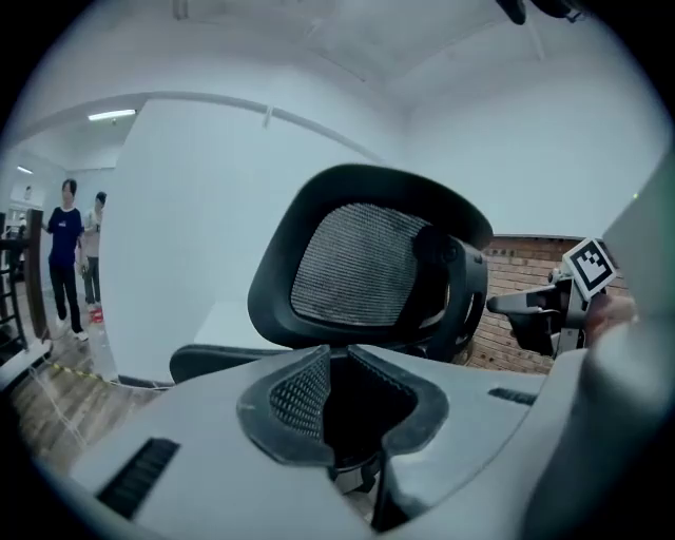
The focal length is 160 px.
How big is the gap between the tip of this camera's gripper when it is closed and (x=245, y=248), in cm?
105.1

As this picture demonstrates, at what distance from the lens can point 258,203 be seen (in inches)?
37.28

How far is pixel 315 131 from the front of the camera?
3.463 feet

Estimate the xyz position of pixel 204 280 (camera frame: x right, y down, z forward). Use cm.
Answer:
(-84.7, 7.0, 82.7)

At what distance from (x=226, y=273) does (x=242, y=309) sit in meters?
0.264

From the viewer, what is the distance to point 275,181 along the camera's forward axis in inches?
38.59

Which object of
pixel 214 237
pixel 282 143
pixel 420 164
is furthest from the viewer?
pixel 420 164

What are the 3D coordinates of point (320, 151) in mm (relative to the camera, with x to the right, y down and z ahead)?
(-154, -937, 1103)

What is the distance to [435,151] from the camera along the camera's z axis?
1.247 m

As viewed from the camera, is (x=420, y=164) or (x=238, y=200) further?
(x=420, y=164)

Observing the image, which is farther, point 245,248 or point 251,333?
point 245,248

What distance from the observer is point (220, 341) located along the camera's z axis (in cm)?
49.3

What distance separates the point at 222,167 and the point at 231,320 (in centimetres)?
93.8

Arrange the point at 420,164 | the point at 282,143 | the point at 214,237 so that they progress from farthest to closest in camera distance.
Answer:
the point at 420,164
the point at 282,143
the point at 214,237

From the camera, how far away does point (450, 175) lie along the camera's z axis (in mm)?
1143

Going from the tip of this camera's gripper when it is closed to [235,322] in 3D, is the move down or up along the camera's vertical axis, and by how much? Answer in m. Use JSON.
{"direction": "down", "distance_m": 0.203}

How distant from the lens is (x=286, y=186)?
1.021 m

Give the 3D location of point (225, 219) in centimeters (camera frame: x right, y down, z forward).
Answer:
(-71.4, -30.6, 85.5)

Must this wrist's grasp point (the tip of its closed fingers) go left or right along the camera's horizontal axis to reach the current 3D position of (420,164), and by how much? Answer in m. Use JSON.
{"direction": "right", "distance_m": 0.844}

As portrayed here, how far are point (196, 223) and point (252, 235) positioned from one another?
366 mm

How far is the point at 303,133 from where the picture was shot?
1.010 metres

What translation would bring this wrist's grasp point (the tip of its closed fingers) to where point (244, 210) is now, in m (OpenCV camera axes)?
(-0.619, -0.429, 0.797)

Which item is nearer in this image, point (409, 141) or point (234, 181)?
point (234, 181)

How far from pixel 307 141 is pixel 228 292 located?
4.072 ft

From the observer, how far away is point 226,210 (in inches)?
33.45

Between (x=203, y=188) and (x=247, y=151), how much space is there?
38.1cm

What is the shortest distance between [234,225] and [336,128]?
45.17 inches
